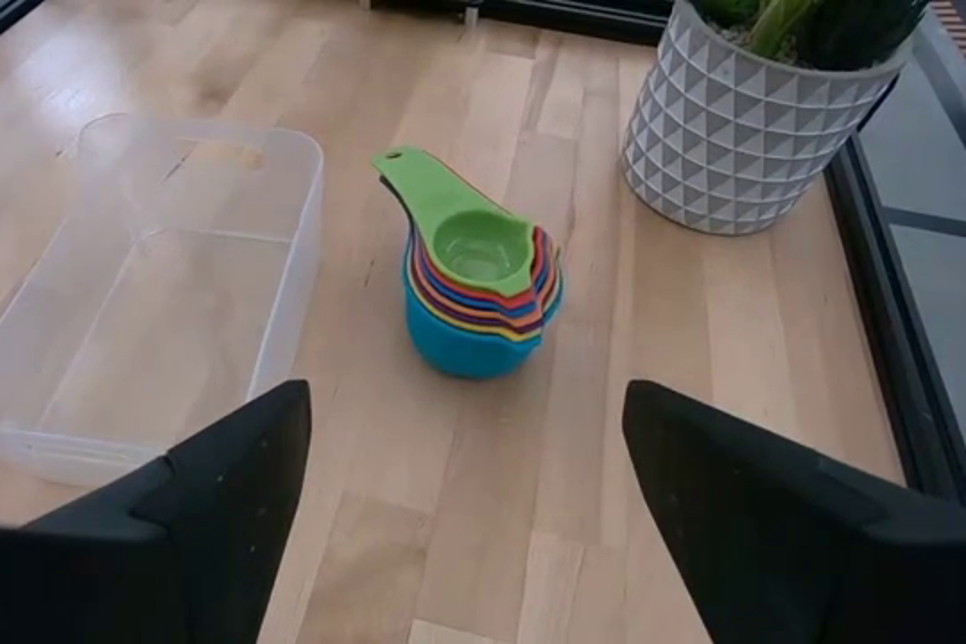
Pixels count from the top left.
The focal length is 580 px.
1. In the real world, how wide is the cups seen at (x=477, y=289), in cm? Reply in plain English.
About 7.9 centimeters.
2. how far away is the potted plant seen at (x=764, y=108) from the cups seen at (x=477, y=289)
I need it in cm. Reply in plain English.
About 20.6 centimeters, straight-line.
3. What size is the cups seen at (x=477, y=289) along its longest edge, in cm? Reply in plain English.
11.4 centimeters.
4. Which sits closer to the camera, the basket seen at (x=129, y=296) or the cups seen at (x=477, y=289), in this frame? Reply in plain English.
The cups is closer to the camera.
